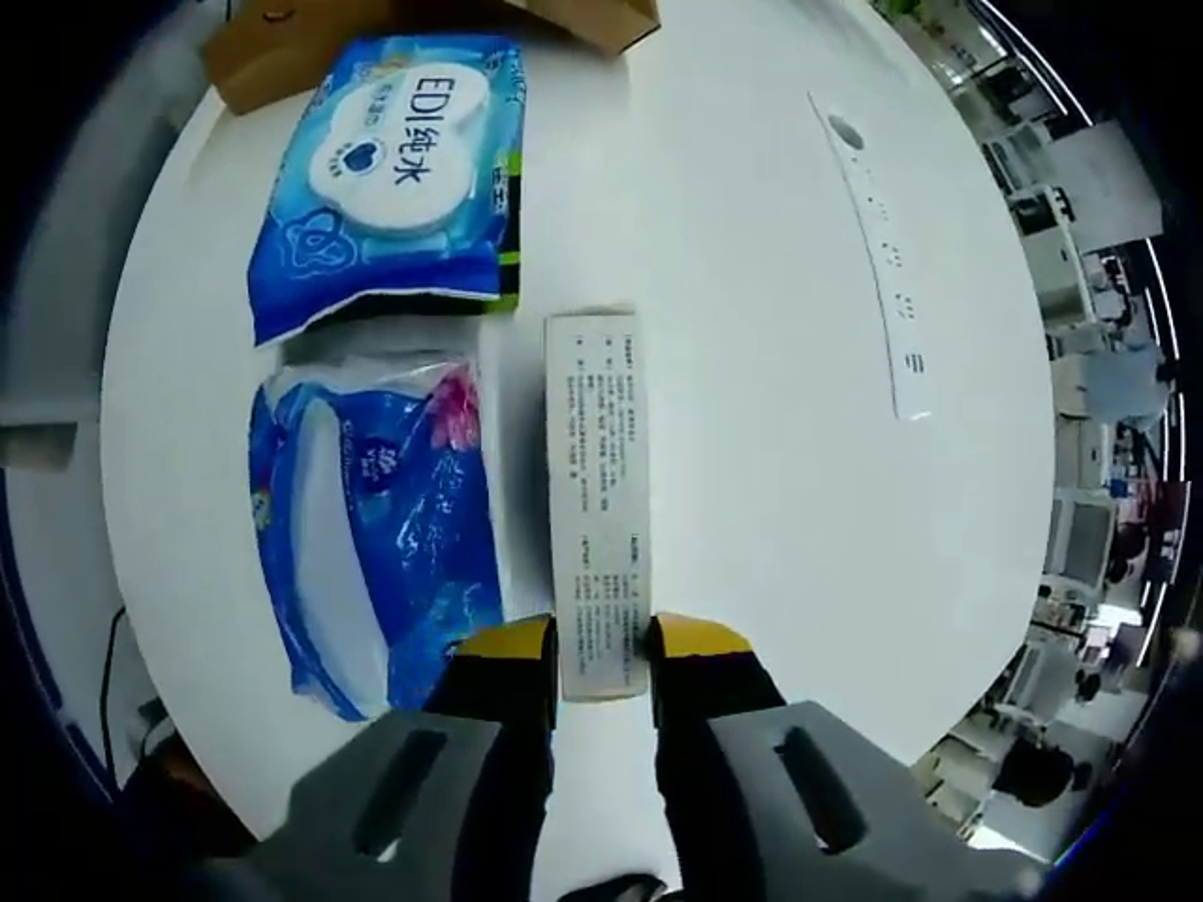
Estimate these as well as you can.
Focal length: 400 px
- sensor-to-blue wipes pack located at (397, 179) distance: 4.4 inches
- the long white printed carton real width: 1.0 inches
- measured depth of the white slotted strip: 8.4 inches
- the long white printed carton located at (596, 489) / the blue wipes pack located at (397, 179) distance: 5.4 inches
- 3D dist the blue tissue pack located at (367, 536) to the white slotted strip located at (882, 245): 13.7 inches
